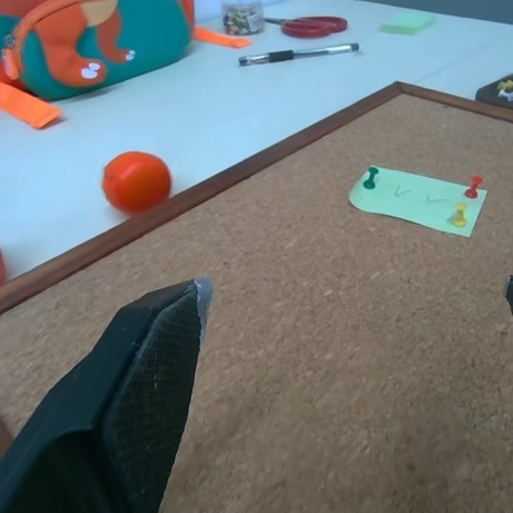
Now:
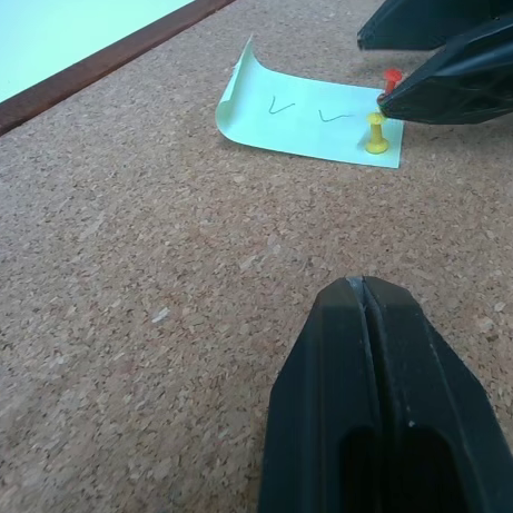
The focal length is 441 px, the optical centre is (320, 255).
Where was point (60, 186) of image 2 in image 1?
[272, 218]
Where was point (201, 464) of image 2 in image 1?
[346, 358]
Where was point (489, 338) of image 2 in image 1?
[501, 333]
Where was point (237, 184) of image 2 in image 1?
[371, 232]
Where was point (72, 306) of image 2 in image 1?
[283, 280]
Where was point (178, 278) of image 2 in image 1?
[337, 277]
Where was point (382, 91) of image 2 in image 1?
[468, 188]
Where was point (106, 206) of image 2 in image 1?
[298, 233]
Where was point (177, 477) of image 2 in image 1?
[335, 361]
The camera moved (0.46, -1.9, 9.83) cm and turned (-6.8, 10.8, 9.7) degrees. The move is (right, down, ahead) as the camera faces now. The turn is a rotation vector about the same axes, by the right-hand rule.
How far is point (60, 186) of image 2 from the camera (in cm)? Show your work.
Same point in image 1: (272, 218)
Lens distortion: small
With the camera's turn undone = (272, 218) rotated by (6.8, -10.8, -9.7) degrees = (173, 178)
Shift in x = 173 - 60 = 113 px
Pixels from centre = 173 - 320 = -147 px
Depth = (focal length * move right - pixels from centre * move ahead) / shift = (441 * 0.46 - (-147) * 9.83) / 113 = (202.86 - (-1445.01)) / 113 = 1647.87 / 113 = 14.6 cm
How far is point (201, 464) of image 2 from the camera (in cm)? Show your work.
Same point in image 1: (346, 358)
Lens distortion: small
With the camera's turn undone = (346, 358) rotated by (6.8, -10.8, -9.7) degrees = (276, 306)
Shift in y = 306 - 464 = -158 px
Pixels from centre = 306 - 255 = 51 px
Depth = (focal length * move down - pixels from centre * move ahead) / shift = (441 * (-1.9) - 51 * 9.83) / (-158) = (-837.9 - 501.33) / (-158) = -1339.23 / (-158) = 8.5 cm
